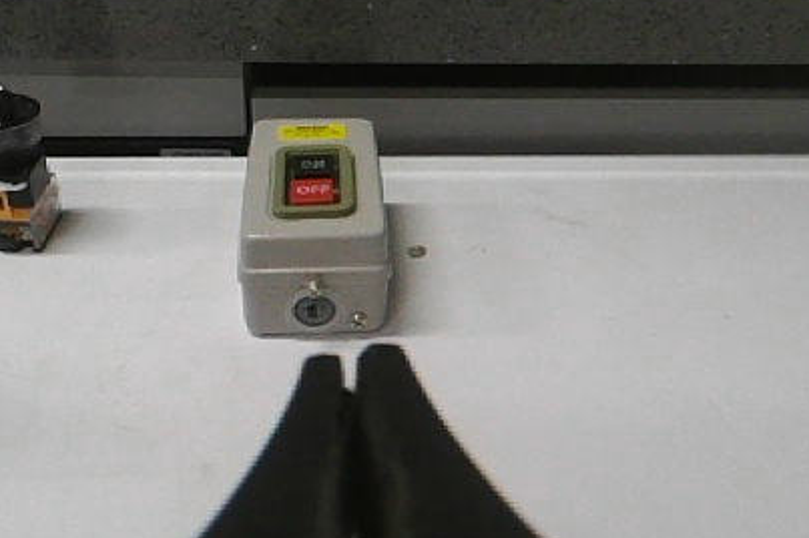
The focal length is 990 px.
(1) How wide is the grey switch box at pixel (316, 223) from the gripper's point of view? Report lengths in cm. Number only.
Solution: 5.7
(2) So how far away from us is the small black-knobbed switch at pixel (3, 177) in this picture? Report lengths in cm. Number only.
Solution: 42.7
